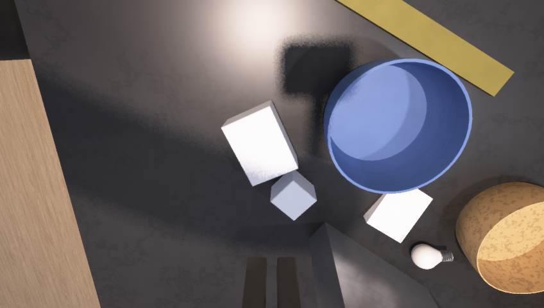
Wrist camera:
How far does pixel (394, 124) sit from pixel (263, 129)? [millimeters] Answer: 123
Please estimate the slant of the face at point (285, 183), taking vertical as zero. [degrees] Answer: 1
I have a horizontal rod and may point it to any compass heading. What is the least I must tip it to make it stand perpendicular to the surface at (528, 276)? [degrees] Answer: 4
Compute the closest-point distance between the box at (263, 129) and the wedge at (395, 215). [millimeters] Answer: 99
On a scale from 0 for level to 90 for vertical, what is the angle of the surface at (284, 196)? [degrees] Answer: 0
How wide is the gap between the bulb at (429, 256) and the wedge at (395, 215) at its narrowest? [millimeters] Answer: 20
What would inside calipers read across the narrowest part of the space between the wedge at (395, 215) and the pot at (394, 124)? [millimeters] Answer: 25
